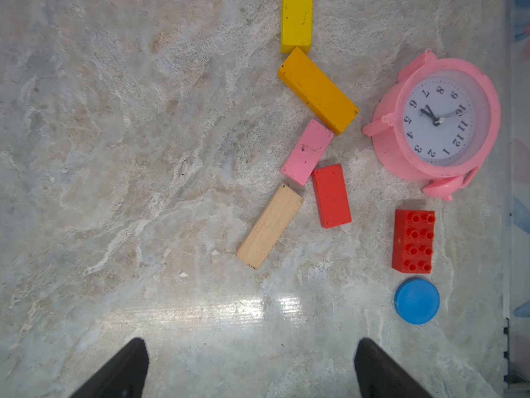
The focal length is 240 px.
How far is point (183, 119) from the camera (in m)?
0.27
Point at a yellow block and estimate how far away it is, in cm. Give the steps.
Position in the image: (296, 23)
Edge pixels: (281, 25), (312, 25)
Span in the image = 312 - 281 = 31 px
Actual span: about 3.2 cm
Distance = focal length * actual span / span in the image = 240 * 3.2 / 31 = 24.8 cm
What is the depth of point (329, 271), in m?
0.28
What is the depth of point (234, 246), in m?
0.28
